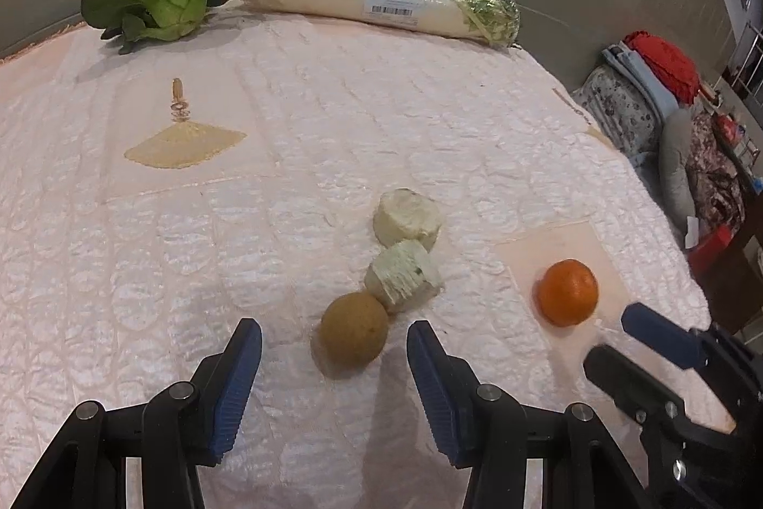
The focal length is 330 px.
**Question:** Please work out how wide the round tan-brown fruit at (x=353, y=331) is. [millimetres] A rough figure will do.
**Answer:** 24 mm

**Question:** Tell me which of the leafy bok choy at (x=163, y=1) and the round tan-brown fruit at (x=353, y=331) sits nearer to the lens.
**Answer:** the round tan-brown fruit

